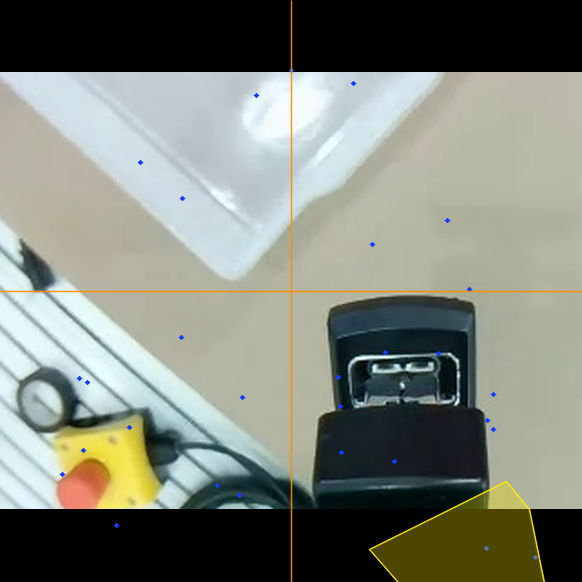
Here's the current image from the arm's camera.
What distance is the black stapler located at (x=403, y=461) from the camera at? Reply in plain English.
From where the picture was taken, the black stapler located at (x=403, y=461) is about 9.2 cm away.
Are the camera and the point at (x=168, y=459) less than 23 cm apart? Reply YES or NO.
NO
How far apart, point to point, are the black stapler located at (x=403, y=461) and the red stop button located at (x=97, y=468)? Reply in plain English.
Going straight from the black stapler located at (x=403, y=461) to the red stop button located at (x=97, y=468) covers 48.7 cm.
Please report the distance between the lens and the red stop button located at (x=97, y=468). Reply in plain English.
The red stop button located at (x=97, y=468) appears at a camera distance of 52.7 cm.
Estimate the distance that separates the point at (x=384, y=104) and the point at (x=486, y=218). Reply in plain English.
A string stretched from the point at (x=384, y=104) to the point at (x=486, y=218) would measure 11.2 cm.
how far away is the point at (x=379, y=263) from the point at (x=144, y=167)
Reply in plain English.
The real-world distance between the point at (x=144, y=167) and the point at (x=379, y=263) is approximately 15.0 cm.
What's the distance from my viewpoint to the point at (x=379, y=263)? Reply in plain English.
Relative to the camera, the point at (x=379, y=263) sits at a depth of 39.5 cm.
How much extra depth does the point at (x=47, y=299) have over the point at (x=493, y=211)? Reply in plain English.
From the viewpoint, the point at (x=47, y=299) is farther than the point at (x=493, y=211) by approximately 20.0 cm.
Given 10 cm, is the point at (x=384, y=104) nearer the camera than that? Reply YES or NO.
NO
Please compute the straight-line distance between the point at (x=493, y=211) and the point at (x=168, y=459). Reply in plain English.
The real-world distance between the point at (x=493, y=211) and the point at (x=168, y=459) is approximately 35.2 cm.
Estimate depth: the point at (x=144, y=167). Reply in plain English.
The point at (x=144, y=167) has a depth from the camera of 36.1 cm.
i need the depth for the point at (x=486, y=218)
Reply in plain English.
Judging by eye, the point at (x=486, y=218) is 38.0 cm from the camera.
